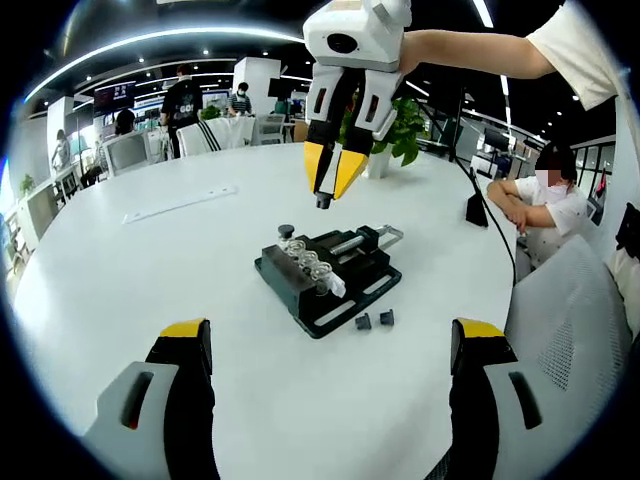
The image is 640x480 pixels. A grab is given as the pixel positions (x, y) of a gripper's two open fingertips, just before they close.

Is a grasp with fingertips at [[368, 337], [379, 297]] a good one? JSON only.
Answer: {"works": false, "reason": "slips"}

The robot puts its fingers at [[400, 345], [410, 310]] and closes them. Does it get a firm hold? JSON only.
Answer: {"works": false, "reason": "misses"}

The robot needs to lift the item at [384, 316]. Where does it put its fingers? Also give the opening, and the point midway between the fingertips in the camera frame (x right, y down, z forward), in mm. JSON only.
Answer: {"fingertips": [[371, 313], [401, 327]], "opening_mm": 39, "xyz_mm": [66, 98, 215]}

